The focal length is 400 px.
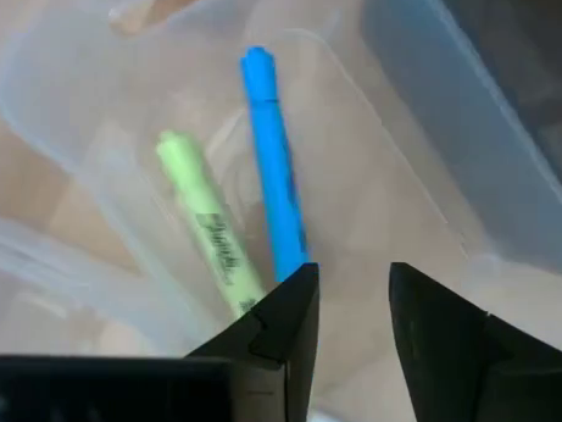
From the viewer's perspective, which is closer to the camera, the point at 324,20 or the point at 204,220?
the point at 204,220

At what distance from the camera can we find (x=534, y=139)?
0.702 ft

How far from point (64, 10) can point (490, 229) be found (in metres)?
0.25

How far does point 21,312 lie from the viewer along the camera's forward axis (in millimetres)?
202

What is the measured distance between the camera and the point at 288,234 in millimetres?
193

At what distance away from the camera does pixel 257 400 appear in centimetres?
4.7

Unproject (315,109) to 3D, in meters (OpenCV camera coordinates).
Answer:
(0.018, -0.054, 0.209)

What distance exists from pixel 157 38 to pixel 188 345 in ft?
0.52

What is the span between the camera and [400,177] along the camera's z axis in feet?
0.69

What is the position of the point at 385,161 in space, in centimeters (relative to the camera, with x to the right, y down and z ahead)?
(5.7, -2.7, 21.0)

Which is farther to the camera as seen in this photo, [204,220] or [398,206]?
[398,206]

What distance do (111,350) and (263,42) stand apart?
0.18 m

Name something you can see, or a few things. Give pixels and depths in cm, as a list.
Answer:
- yellow-green marker (206, 227): 18.7 cm
- blue marker (273, 178): 19.4 cm

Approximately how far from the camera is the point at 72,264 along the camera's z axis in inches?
8.00

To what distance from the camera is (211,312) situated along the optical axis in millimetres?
205

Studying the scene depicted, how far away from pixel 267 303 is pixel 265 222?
0.13 metres

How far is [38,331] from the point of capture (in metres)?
0.20
